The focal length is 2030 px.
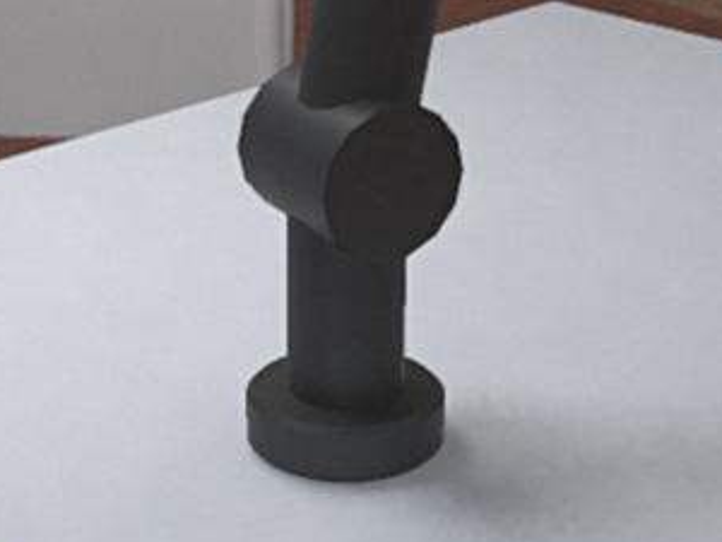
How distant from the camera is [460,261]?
1422mm

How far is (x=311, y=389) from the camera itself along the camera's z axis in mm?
1126

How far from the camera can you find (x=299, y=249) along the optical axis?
1102mm

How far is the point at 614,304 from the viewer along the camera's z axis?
1355 millimetres

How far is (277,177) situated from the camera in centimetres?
108.5

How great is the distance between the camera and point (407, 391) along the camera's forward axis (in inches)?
45.22
